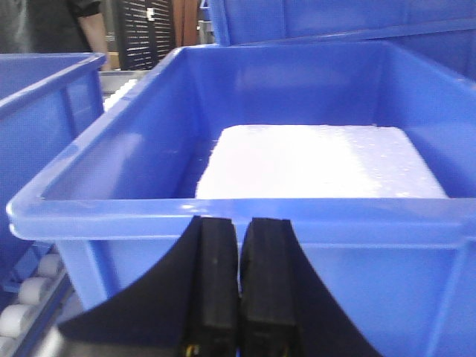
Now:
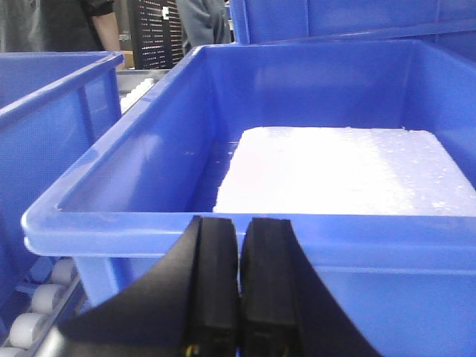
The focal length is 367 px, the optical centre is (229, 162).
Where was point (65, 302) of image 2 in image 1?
[52, 293]
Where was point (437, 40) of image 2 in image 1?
[405, 42]
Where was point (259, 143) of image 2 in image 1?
[239, 140]
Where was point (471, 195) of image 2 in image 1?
[432, 185]
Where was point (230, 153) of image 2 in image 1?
[211, 151]
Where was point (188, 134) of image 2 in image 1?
[170, 133]
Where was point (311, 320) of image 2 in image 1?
on the gripper
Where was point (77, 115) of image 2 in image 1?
[60, 115]
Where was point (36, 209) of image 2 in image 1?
[20, 198]
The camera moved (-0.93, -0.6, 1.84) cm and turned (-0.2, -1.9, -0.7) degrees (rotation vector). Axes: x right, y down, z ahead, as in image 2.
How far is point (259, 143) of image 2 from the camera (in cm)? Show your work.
Match in image 1: (239, 140)
Lens distortion: small
With the camera's turn undone = (239, 140) rotated by (0.2, 1.9, 0.7) degrees = (251, 139)
Parallax in x = 251 - 259 = -8 px, too small to triangulate
Estimated depth ≈ 47.9 cm
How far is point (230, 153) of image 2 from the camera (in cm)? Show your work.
Match in image 1: (211, 151)
Lens distortion: small
With the camera's turn undone = (211, 151) rotated by (0.2, 1.9, 0.7) degrees = (223, 150)
Parallax in x = 223 - 230 = -7 px, too small to triangulate
Estimated depth ≈ 59.2 cm
